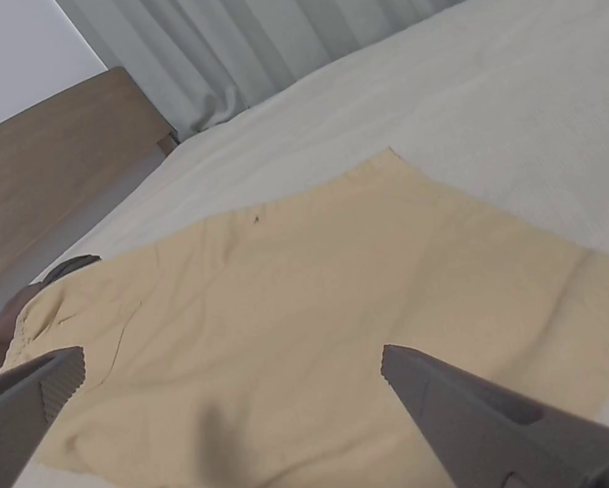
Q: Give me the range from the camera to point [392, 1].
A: 800 millimeters.
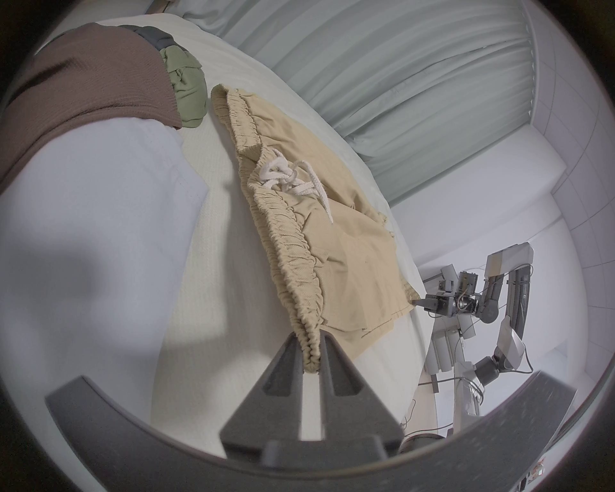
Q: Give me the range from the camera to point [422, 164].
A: 1501 millimeters.
